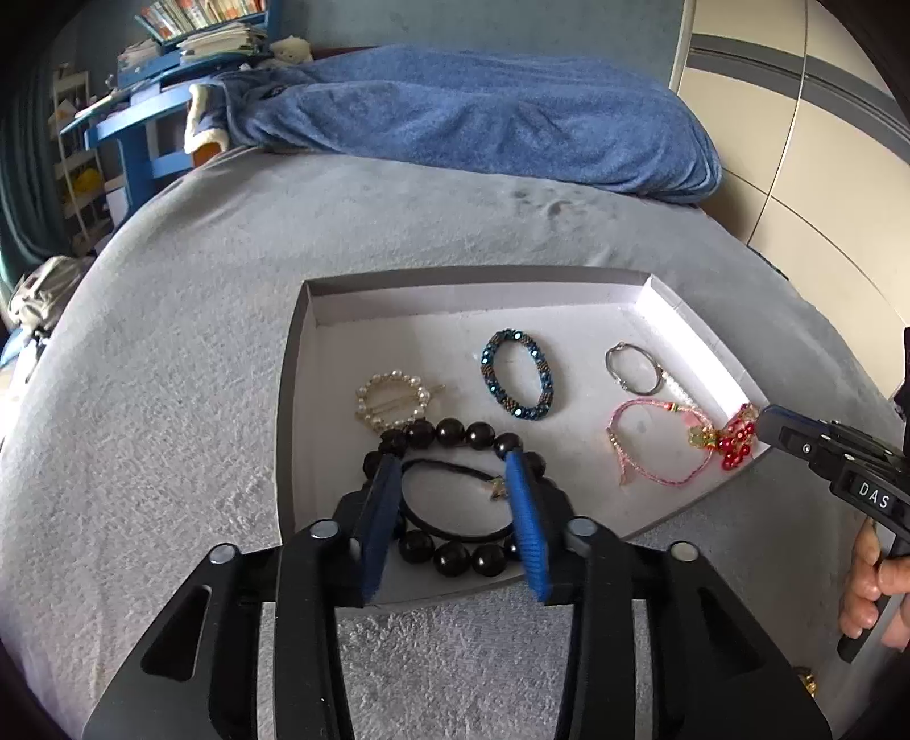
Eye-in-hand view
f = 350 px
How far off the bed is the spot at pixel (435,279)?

27 mm.

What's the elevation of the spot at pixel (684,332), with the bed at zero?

19 mm.

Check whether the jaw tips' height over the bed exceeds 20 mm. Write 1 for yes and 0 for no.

1.

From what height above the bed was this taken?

151 mm.

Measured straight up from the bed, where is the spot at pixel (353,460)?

0 mm.

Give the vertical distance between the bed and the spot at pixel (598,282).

24 mm.

